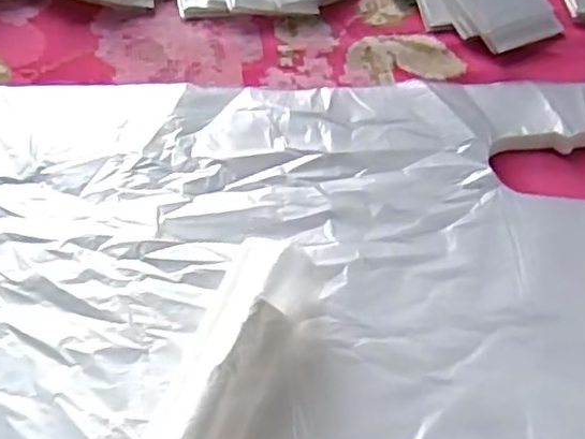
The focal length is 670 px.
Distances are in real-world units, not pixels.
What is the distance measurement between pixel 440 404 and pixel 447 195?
0.124 meters

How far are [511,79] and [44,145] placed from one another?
0.301 metres

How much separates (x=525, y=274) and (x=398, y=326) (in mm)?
81

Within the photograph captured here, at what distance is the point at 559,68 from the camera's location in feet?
1.553

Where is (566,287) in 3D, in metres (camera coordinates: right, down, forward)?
(0.148, 0.037, 0.381)

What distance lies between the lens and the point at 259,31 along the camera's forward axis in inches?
17.99

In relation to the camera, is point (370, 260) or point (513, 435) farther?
point (370, 260)

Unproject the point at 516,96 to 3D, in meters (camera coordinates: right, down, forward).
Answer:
(0.141, -0.078, 0.443)

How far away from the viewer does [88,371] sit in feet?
1.063

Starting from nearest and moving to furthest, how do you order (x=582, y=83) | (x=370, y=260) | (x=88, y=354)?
(x=88, y=354) → (x=370, y=260) → (x=582, y=83)

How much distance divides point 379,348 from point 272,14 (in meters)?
0.244

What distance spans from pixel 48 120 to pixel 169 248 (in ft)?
0.365

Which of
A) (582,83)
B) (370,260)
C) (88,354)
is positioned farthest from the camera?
(582,83)

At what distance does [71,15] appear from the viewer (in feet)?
1.453

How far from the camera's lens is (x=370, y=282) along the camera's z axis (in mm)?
369

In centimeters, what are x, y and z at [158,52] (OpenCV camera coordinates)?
(-8.9, -11.0, 43.8)

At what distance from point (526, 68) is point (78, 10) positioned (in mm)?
304

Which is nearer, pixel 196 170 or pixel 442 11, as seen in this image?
pixel 196 170

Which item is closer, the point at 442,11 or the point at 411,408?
the point at 411,408

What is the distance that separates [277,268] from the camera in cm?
32.7

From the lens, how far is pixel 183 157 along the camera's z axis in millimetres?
389

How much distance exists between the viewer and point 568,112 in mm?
438

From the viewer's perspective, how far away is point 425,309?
365 mm
